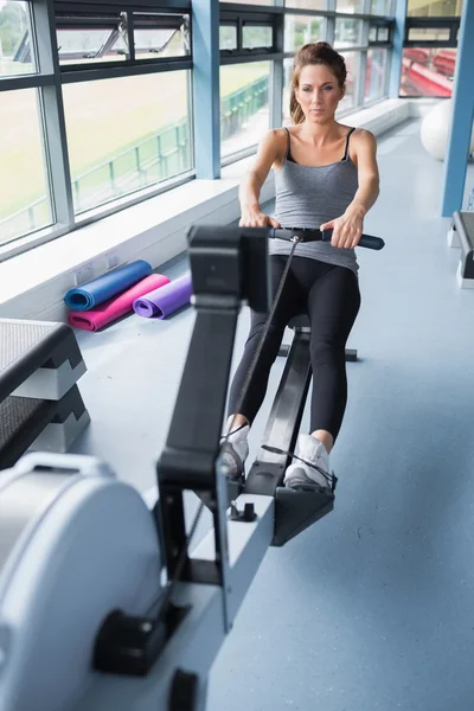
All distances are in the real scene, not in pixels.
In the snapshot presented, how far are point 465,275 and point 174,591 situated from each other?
3361 mm

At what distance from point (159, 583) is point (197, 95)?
5095 mm

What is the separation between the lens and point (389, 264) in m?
4.47

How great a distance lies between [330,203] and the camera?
2.33 metres

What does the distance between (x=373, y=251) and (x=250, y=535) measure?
365 centimetres

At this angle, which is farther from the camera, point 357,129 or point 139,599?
point 357,129

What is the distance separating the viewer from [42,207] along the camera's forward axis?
13.9 feet

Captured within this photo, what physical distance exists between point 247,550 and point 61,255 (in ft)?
9.42

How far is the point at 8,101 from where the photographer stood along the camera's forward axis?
12.5ft

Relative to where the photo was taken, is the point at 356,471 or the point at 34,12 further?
the point at 34,12

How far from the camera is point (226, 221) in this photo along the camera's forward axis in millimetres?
5414

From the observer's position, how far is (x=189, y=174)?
19.0 ft

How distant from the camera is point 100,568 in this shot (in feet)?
2.82

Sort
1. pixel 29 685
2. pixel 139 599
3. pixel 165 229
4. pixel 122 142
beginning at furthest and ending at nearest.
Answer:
1. pixel 122 142
2. pixel 165 229
3. pixel 139 599
4. pixel 29 685

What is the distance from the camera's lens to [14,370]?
2154mm

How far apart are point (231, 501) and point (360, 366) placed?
63.0 inches

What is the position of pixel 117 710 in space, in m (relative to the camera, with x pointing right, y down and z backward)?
(-0.15, 0.44, -0.84)

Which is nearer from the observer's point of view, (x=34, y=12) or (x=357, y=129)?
(x=357, y=129)

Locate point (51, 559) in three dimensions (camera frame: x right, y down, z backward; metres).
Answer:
(-0.21, 0.23, -0.78)

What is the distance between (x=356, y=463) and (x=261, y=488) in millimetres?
704

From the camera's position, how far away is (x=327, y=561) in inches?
75.2

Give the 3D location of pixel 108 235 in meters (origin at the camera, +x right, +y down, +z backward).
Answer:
(-0.79, -0.74, -4.20)

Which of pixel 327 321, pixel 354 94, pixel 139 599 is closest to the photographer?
pixel 139 599
